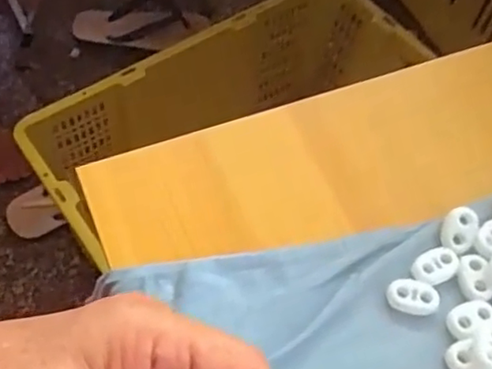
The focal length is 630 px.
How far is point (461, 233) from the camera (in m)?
0.293
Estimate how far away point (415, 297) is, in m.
0.282
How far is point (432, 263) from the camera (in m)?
0.289
